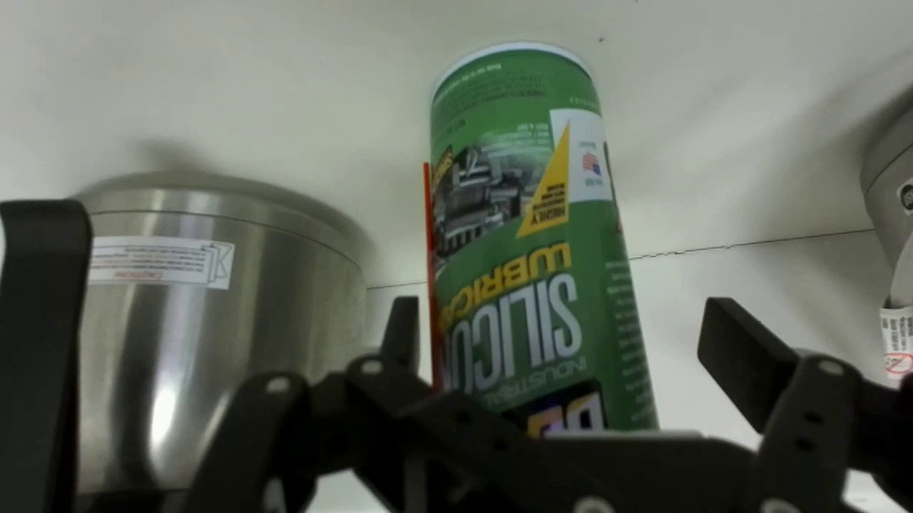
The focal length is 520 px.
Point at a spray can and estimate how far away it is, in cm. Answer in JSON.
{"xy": [524, 235], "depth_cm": 14.8}
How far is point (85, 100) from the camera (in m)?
0.19
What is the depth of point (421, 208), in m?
0.28
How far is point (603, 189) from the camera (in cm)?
16.2
